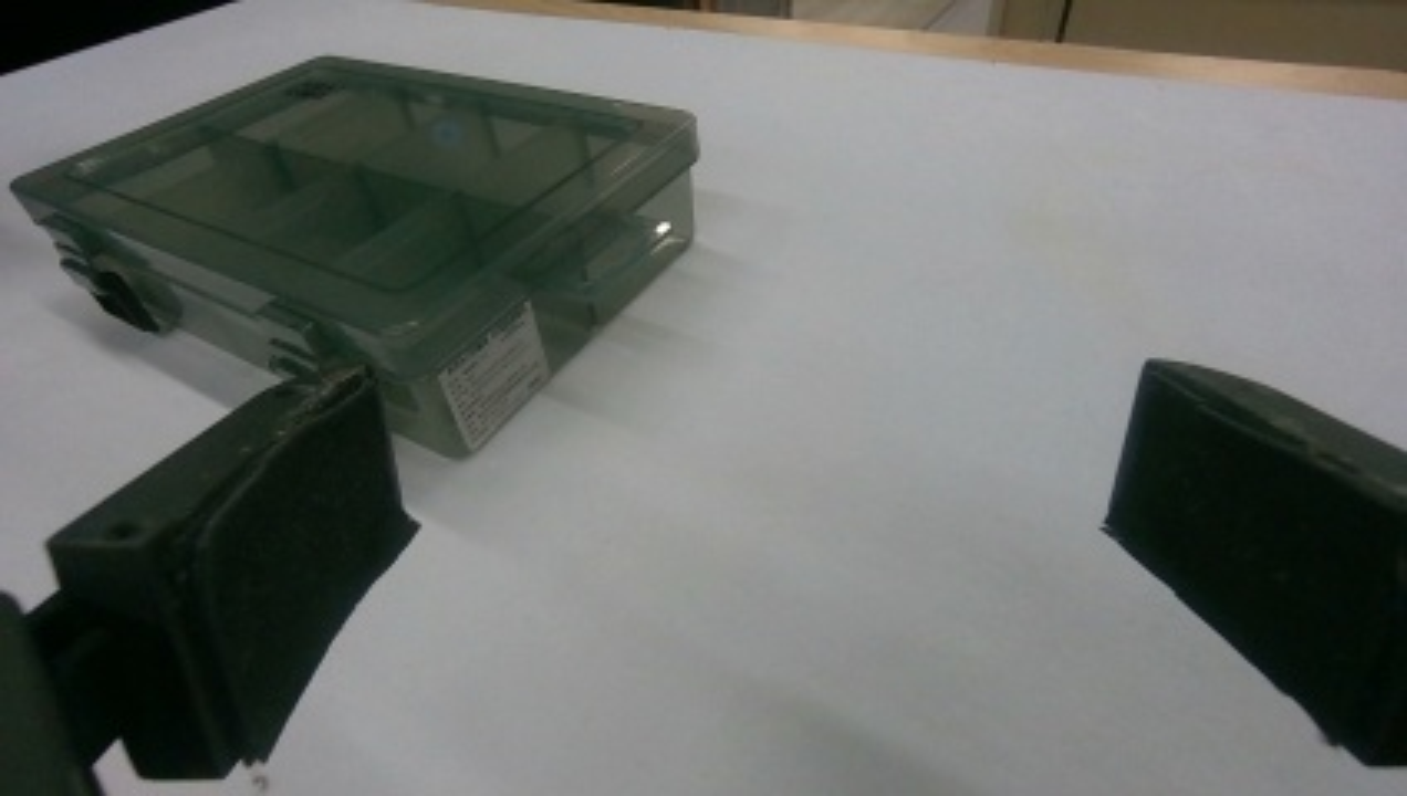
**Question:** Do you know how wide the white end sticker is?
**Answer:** approximately 3.2 centimeters

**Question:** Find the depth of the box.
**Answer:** approximately 18.2 centimeters

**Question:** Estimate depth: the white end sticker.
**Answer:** approximately 19.5 centimeters

